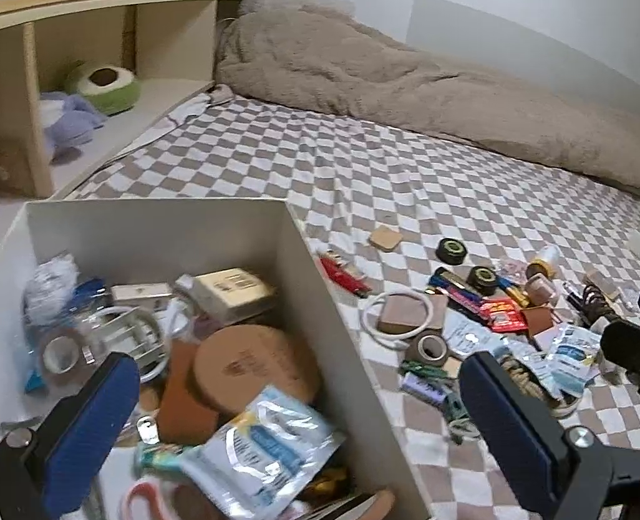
Q1. Please tell me whether the rumpled beige blanket at column 425, row 93 or the wooden shelf at column 82, row 30 is farther from the camera.
A1. The rumpled beige blanket.

Q2. Depth-wise, the silver-blue packet at column 262, row 454 or the open white box at column 337, row 317: which comes first?
A2. The silver-blue packet.

Q3. what is distance of the spot at pixel column 267, row 475 to the camera
(in metres)
A3. 0.21 m.

Q4. How far does the camera sit from the spot at pixel column 326, row 507? (in metres)
A4. 0.21 m.

